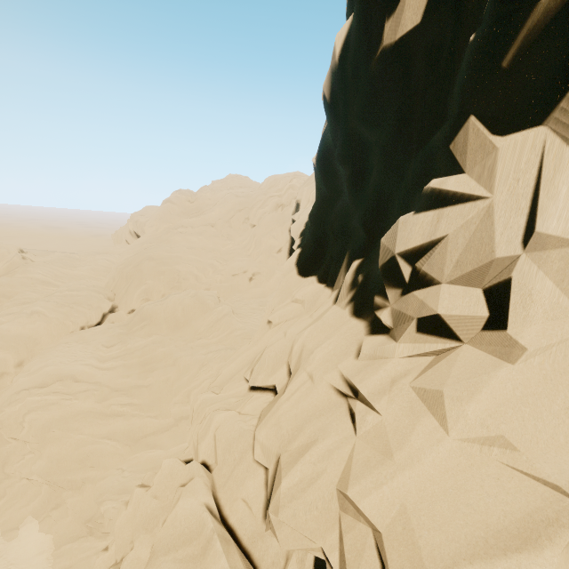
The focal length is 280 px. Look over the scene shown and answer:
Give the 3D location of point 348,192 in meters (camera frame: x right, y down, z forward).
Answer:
(1.91, -2.76, 8.55)

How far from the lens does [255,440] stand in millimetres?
6336

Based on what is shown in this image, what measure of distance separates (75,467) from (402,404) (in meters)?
24.3

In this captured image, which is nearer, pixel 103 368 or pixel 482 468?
pixel 482 468

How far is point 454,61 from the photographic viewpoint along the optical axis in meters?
4.23

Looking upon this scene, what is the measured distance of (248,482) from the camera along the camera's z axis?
6.42 m

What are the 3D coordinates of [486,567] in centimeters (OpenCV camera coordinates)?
(201, 281, 282)

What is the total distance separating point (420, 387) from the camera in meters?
4.38

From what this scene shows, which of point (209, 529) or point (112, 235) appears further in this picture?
point (112, 235)

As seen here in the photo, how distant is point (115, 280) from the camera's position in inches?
1314

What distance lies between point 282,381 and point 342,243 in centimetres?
476

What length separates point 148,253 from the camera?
32.4m

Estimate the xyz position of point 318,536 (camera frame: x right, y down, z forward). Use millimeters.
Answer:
(501, 3693, 4168)

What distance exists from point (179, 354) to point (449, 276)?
73.9 feet

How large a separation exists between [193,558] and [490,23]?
9.15m

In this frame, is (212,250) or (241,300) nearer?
(241,300)

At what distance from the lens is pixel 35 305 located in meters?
26.2

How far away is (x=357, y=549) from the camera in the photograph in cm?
366

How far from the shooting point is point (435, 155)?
447 cm

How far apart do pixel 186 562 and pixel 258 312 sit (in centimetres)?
2324

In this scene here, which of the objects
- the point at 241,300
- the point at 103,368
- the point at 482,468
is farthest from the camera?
the point at 241,300

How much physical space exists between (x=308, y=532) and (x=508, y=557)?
2482mm

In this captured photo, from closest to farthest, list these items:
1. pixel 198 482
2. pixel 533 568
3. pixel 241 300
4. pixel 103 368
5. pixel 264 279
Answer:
pixel 533 568
pixel 198 482
pixel 103 368
pixel 241 300
pixel 264 279
